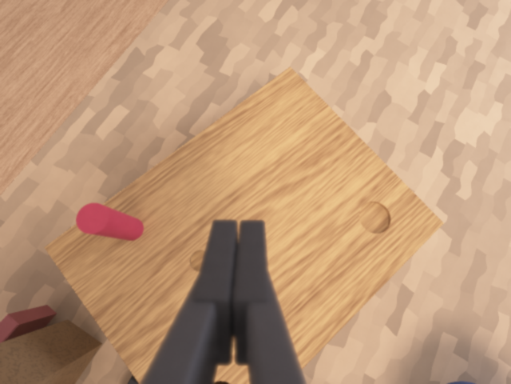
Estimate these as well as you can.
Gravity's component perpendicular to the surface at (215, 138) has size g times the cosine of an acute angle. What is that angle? 0°
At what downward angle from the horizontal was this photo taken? 76°
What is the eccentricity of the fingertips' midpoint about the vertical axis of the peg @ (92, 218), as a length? 72 millimetres
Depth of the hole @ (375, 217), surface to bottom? 3 millimetres
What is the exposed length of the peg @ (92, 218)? 50 millimetres
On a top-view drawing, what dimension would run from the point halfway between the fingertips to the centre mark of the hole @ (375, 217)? 95 millimetres
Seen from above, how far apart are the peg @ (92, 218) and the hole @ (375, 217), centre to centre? 162 millimetres
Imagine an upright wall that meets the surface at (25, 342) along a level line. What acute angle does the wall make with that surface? 0°
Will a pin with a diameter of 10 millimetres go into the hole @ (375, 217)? Yes
